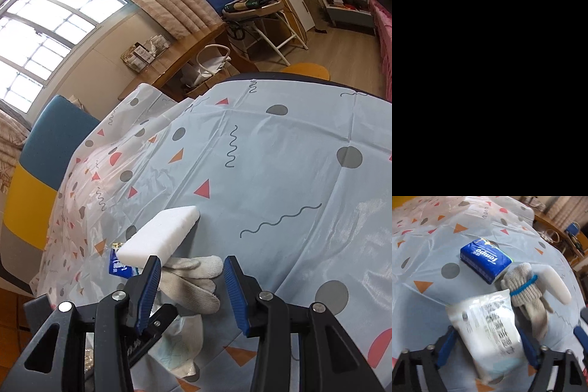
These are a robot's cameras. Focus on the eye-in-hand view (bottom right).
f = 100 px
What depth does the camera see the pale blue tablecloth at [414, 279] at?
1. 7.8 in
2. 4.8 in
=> 2. 4.8 in
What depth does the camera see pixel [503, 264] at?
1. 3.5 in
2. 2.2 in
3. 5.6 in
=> 3. 5.6 in
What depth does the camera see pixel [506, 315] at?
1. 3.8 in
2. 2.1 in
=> 1. 3.8 in
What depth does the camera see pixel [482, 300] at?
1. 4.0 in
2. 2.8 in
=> 1. 4.0 in
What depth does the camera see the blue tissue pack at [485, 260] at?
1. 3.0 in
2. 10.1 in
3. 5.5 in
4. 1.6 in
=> 3. 5.5 in
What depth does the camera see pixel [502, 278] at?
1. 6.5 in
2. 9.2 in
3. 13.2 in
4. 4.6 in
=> 1. 6.5 in
